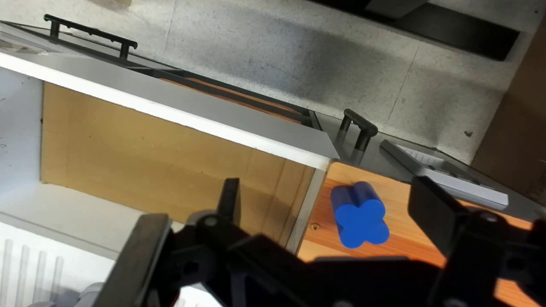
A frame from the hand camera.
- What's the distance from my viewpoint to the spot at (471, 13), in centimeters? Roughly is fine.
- 76cm.
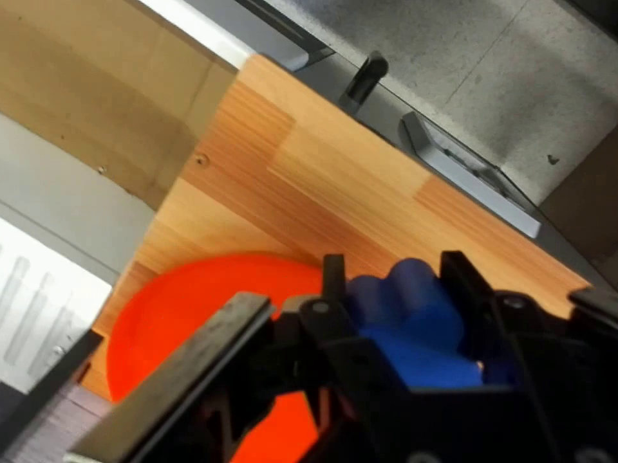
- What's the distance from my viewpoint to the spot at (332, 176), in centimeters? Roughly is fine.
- 24cm.
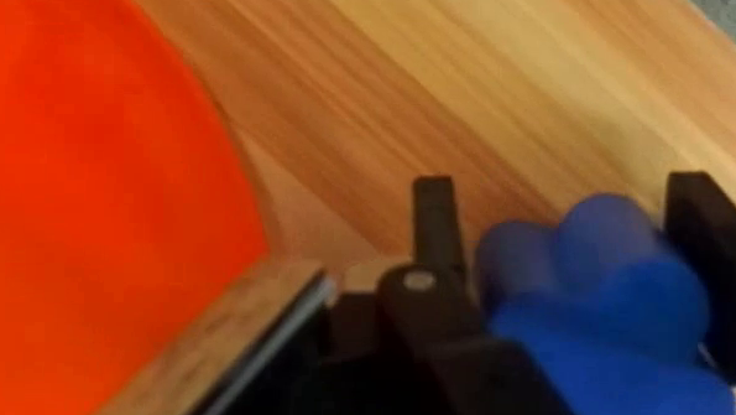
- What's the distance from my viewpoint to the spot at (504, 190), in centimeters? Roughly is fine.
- 18cm.
